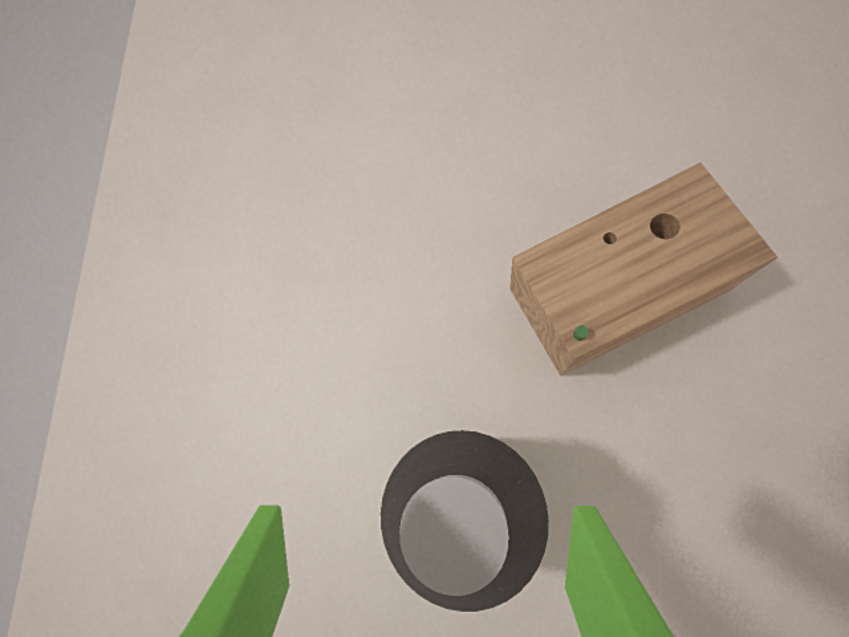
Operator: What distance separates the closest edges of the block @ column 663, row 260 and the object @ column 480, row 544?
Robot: 4.9 centimetres
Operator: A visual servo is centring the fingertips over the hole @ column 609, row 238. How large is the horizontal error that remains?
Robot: 13.9 centimetres
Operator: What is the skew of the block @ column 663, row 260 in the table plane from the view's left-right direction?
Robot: 26°
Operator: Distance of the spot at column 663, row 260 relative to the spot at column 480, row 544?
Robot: 15.8 centimetres
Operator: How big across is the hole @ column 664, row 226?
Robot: 1.3 centimetres
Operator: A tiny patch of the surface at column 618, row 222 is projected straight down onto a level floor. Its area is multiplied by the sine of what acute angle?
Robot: 90°
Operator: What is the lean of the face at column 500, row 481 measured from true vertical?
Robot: 34°
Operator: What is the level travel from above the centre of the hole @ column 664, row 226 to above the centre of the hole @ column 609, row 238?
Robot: 2.6 centimetres
